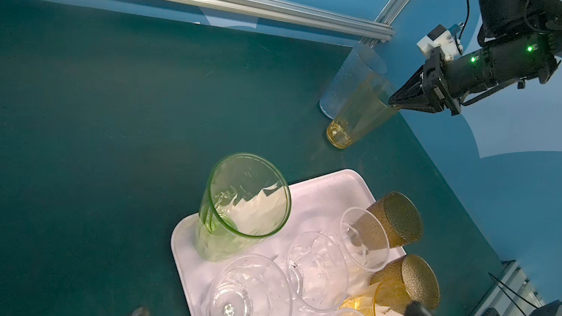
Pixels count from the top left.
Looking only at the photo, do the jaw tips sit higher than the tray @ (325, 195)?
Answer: no
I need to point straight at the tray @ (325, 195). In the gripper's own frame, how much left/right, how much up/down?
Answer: right by 3.4 inches, down by 6.6 inches
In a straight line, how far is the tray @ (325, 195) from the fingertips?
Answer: 14.6 inches
